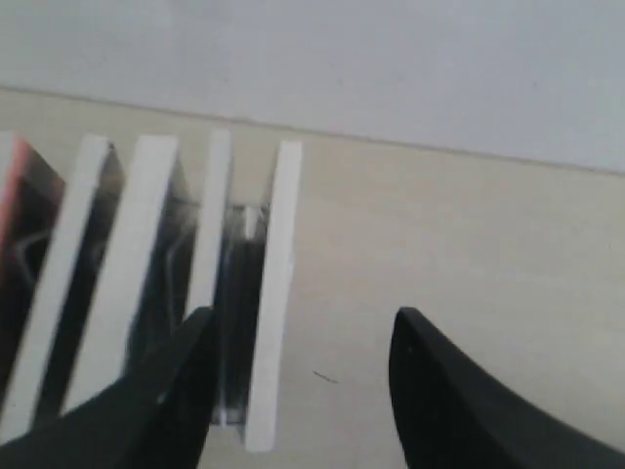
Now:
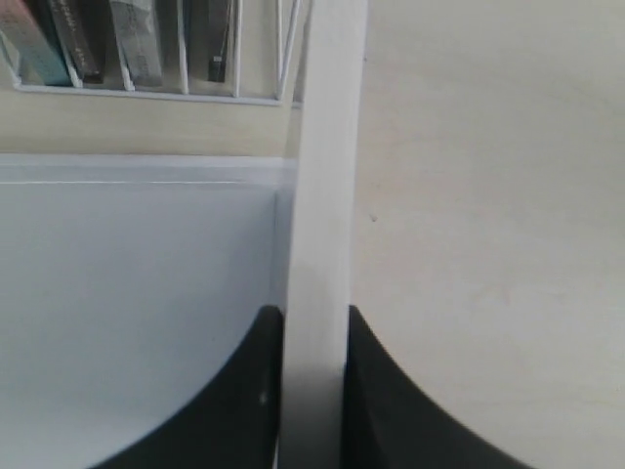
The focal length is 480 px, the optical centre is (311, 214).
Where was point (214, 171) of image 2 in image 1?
out of view
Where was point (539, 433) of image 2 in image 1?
out of view
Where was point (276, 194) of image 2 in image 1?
out of view
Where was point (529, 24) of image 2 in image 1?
[483, 347]
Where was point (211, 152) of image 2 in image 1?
out of view
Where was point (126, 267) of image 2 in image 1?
out of view
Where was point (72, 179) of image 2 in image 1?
out of view
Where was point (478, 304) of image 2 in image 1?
out of view
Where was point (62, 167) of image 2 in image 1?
out of view
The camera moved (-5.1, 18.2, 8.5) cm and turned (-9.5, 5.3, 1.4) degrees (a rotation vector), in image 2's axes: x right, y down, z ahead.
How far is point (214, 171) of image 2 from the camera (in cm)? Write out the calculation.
Same point in image 1: out of view, so can't triangulate
Depth ≈ 29.7 cm
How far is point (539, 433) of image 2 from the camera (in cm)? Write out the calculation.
Same point in image 1: out of view, so can't triangulate
Depth ≈ 31.2 cm
